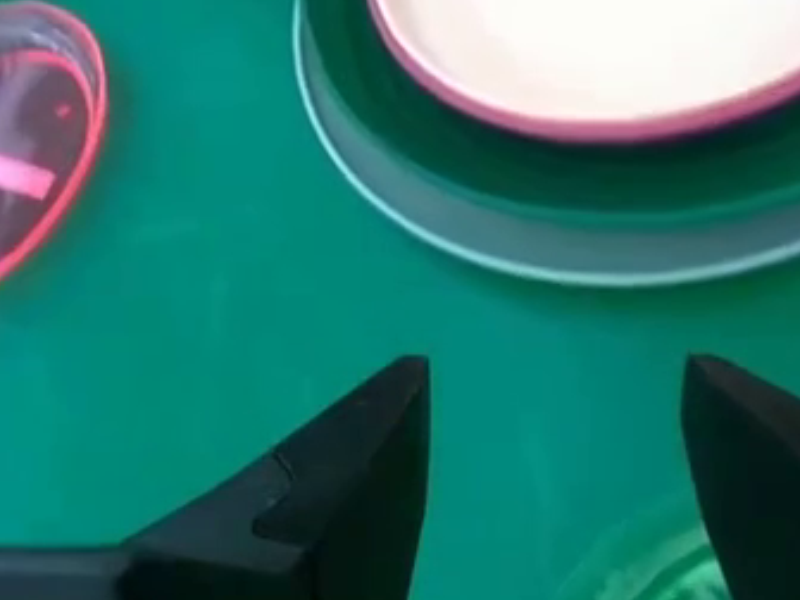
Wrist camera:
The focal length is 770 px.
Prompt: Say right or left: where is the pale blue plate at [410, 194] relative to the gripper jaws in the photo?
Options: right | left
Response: left

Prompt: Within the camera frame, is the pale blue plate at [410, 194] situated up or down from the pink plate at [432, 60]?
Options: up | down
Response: down

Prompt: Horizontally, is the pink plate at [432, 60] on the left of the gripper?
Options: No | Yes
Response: Yes

